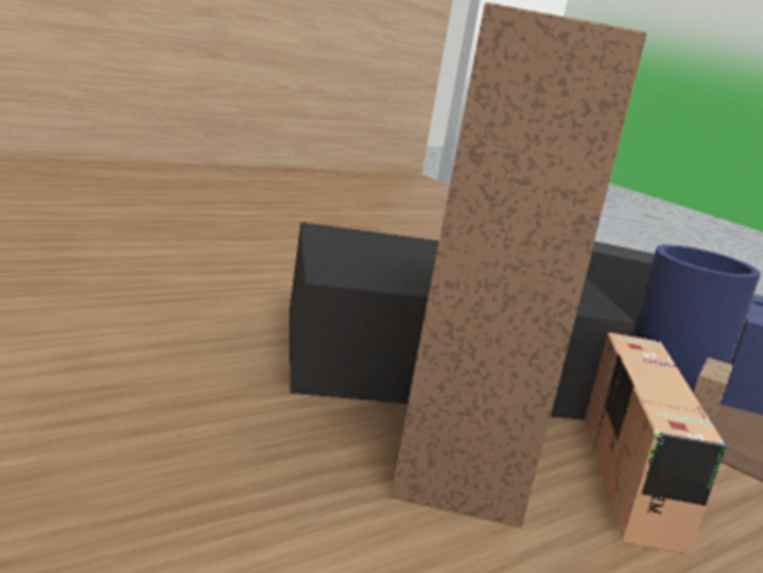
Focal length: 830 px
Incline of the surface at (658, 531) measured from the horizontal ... 90°
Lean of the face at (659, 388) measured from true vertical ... 90°
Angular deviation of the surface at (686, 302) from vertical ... 0°
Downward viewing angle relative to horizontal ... 17°
